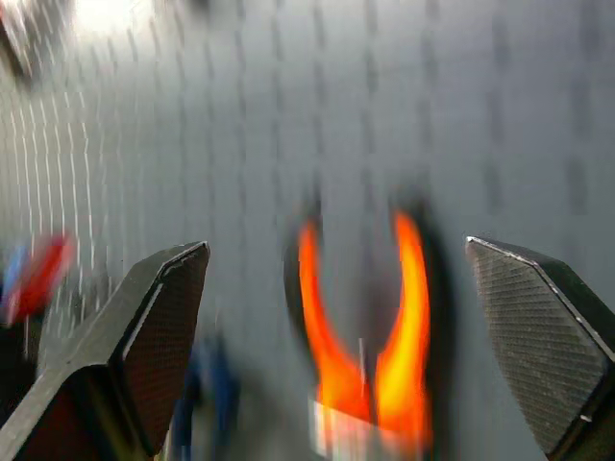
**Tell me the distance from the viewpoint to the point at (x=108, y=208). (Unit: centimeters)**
27.9 cm.

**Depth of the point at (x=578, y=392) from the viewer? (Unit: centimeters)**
6.3 cm.

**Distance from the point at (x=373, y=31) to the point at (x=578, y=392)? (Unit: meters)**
0.150 m.

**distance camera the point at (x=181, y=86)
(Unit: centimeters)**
23.2 cm.

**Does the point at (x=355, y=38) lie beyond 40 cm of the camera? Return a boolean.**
False

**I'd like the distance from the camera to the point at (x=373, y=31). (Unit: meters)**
0.161 m.

